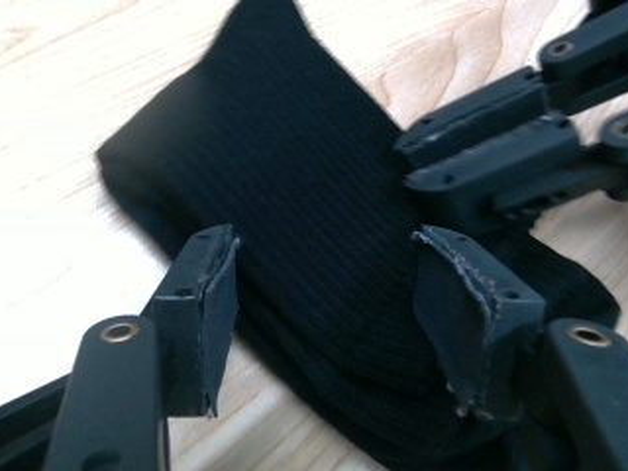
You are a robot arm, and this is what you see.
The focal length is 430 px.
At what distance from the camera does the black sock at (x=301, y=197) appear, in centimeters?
10.4 cm.
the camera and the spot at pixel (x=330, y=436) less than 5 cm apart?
No.
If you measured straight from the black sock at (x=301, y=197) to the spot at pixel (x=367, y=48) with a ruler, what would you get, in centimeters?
11.1 cm.
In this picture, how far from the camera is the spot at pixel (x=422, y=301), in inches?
3.7 in.
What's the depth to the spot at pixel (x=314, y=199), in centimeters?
10.4 cm.
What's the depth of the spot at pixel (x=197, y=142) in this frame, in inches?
4.1 in.
